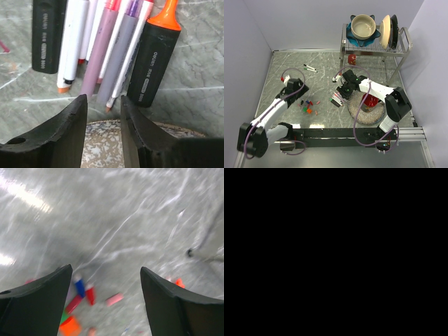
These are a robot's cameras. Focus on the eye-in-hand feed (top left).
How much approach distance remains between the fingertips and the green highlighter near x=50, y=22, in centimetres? Looks like 6.1 centimetres.
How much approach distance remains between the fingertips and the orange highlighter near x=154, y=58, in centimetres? Looks like 4.2 centimetres.
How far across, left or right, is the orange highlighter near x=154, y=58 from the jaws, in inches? Estimate: 1.6 inches right.
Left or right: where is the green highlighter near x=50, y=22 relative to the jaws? Left, no doubt.
